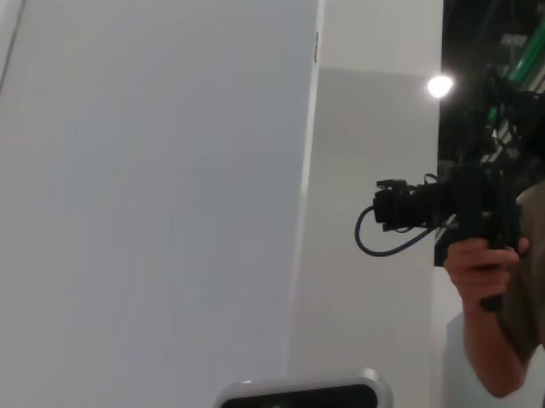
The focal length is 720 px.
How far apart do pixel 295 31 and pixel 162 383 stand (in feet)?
1.60

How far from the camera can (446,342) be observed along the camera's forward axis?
2.71 metres

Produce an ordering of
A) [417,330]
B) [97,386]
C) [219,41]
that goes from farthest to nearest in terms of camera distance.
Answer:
[417,330], [219,41], [97,386]

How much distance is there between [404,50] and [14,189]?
131.5 centimetres

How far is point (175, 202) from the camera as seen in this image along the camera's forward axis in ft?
2.91

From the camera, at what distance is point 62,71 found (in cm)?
95.3

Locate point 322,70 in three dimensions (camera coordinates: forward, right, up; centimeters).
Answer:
(192.8, 13.5, 36.0)

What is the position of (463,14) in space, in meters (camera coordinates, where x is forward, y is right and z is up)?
(4.048, 1.074, 1.067)

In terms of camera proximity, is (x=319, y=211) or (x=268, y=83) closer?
(x=268, y=83)

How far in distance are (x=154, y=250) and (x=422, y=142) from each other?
1142 millimetres

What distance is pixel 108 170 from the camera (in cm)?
90.5

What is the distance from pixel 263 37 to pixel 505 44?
3.58 metres

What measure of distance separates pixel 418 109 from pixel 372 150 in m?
0.18

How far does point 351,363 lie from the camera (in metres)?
1.64

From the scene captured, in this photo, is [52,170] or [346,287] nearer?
[52,170]

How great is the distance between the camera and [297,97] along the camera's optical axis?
93.6 cm

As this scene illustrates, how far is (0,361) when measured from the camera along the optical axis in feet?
2.71

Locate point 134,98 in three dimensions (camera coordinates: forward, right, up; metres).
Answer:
(0.939, -0.179, 0.137)

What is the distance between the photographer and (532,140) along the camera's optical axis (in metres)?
1.20

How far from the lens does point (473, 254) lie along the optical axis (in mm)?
798

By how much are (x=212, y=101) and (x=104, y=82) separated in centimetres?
14.4

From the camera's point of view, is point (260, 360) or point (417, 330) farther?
point (417, 330)

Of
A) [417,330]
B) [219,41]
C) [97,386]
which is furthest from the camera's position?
[417,330]
